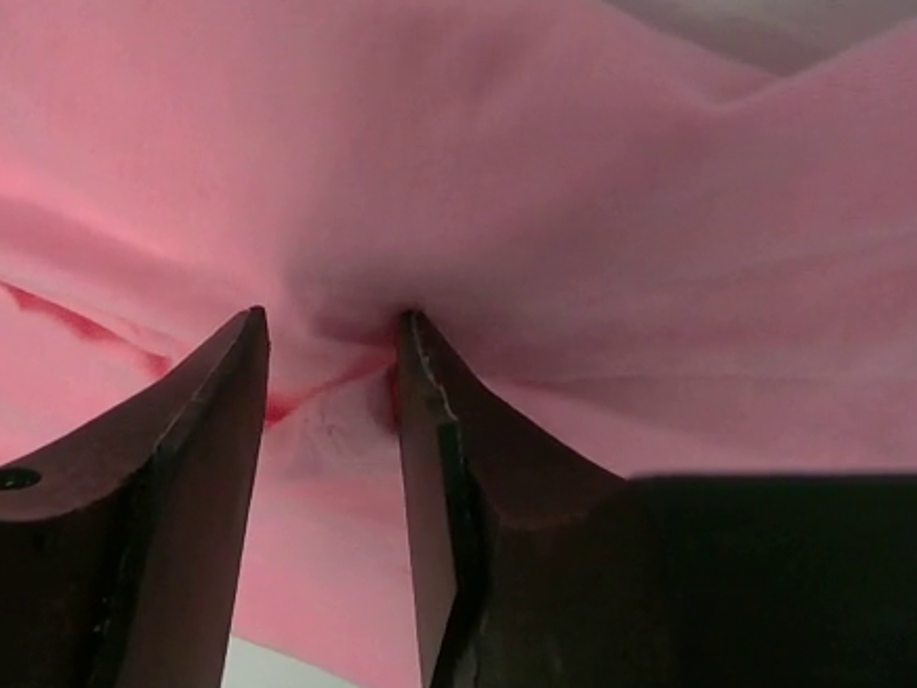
Prompt: how far from the pink cloth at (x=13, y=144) are the gripper tips right now
Response: approx 4.0in

